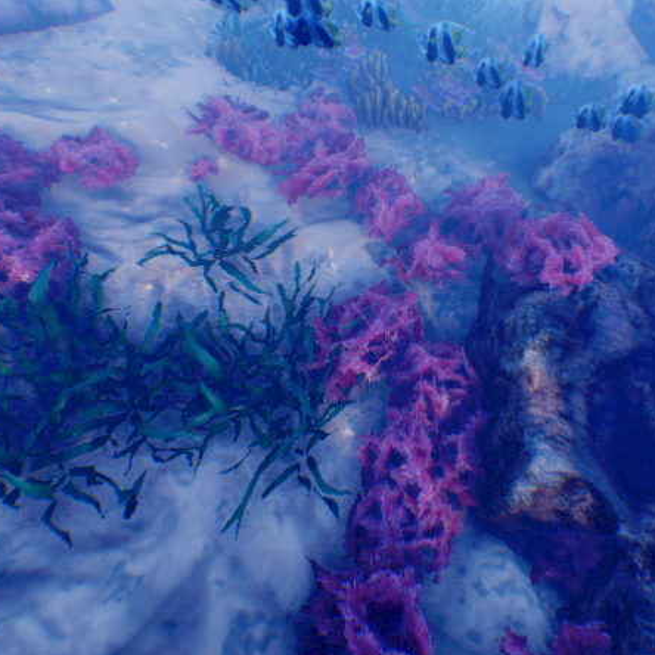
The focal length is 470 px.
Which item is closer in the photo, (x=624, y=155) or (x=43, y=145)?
(x=43, y=145)

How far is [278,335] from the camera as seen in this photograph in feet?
20.1

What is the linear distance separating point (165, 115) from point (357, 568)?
7.85 meters

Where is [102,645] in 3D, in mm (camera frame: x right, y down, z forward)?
(-1769, 2516, 4411)

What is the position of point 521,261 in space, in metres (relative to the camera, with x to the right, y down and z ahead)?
(2.45, -0.84, 5.63)

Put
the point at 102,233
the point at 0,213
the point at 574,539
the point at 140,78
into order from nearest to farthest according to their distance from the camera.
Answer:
the point at 574,539, the point at 0,213, the point at 102,233, the point at 140,78

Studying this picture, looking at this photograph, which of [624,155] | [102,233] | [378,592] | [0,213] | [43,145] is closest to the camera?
[378,592]

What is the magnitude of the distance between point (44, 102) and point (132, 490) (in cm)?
679

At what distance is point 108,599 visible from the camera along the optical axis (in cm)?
458

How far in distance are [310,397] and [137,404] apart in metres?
1.82

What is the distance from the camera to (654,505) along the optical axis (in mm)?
4359

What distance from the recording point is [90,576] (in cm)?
465

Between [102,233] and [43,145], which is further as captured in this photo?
[43,145]

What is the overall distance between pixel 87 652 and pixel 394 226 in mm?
5810

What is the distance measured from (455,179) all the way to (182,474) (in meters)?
6.40

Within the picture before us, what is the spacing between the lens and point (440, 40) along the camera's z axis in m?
6.46

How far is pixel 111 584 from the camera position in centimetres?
465

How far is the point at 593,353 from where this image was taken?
5.30 metres

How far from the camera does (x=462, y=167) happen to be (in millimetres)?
8496

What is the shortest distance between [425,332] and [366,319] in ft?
2.85

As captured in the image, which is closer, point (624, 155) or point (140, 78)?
point (624, 155)

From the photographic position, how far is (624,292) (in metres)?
5.50

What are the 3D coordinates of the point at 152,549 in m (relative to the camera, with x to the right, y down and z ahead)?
(-1.56, 1.99, 4.85)
